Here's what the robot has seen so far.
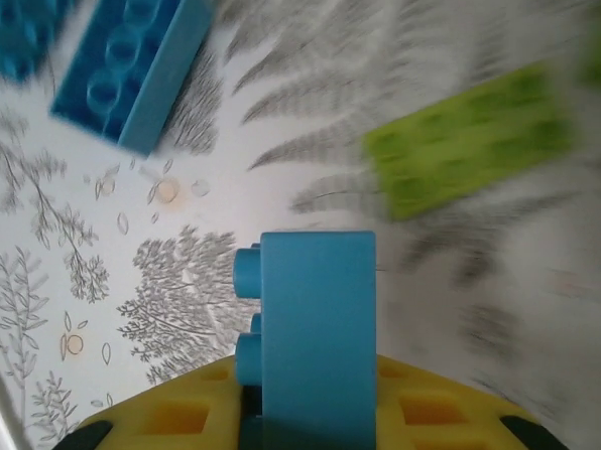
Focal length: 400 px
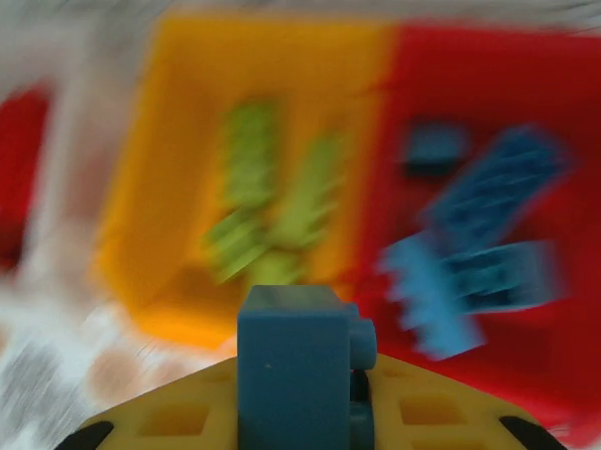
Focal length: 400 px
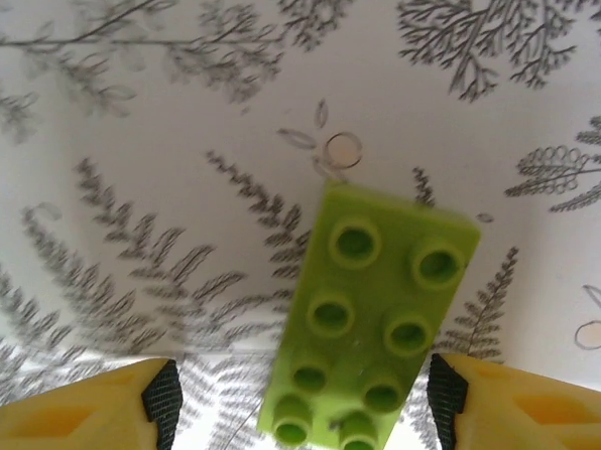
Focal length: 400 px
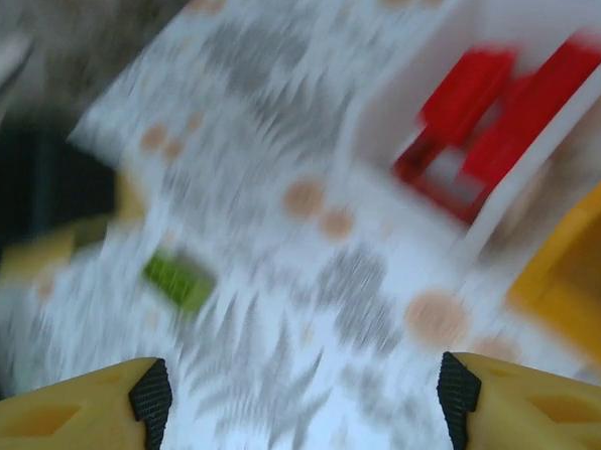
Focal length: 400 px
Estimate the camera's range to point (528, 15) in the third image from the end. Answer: 247 mm
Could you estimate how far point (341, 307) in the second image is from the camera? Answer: 71 mm
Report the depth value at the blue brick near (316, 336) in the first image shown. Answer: 64 mm
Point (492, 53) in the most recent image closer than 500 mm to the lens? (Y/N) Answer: Y
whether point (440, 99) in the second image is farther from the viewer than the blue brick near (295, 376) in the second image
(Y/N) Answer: Y
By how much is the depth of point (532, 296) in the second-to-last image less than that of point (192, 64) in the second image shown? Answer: 122 mm
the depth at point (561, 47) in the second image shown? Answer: 166 mm
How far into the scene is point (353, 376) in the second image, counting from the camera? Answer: 83 mm
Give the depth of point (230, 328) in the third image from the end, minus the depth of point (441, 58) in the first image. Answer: 64 mm
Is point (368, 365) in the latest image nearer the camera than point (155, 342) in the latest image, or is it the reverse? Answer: point (368, 365) in the latest image
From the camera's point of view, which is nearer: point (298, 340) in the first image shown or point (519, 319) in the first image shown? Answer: point (298, 340) in the first image shown
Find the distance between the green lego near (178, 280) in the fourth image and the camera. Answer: 334 mm
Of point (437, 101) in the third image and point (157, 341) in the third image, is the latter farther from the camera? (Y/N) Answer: Y
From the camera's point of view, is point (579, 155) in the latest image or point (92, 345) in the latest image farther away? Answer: point (92, 345) in the latest image
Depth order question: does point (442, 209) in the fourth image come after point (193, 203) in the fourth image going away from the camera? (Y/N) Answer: N
